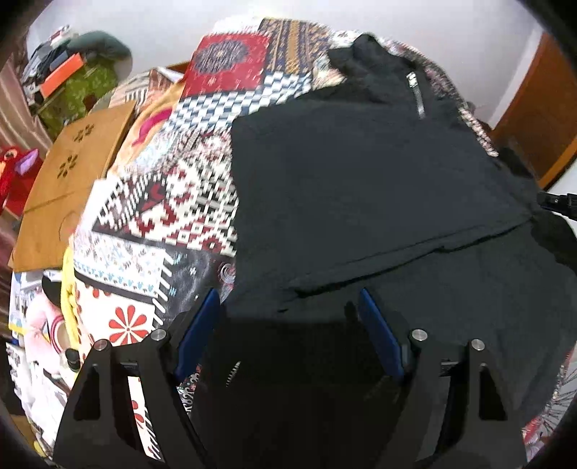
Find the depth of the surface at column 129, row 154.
11.7 in

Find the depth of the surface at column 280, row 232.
6.5 in

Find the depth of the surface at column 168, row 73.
21.2 in

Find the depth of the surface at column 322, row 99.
9.6 in

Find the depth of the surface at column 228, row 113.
11.8 in

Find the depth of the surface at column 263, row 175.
7.4 in

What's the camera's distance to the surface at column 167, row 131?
10.9 in

